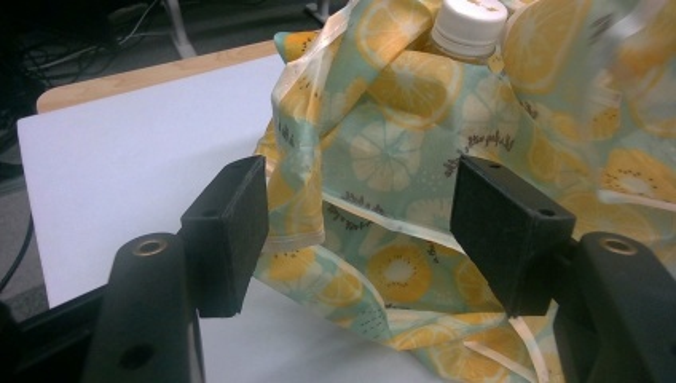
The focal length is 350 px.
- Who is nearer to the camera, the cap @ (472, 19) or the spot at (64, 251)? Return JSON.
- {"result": "cap @ (472, 19)"}
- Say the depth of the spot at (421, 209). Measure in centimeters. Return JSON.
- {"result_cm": 17.1}
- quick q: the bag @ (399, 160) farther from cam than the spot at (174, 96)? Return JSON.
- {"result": false}
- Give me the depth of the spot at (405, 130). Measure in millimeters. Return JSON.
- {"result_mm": 166}
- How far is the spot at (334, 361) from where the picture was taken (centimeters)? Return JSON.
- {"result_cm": 21.2}
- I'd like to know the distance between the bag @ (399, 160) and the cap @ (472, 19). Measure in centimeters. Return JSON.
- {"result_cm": 6.9}
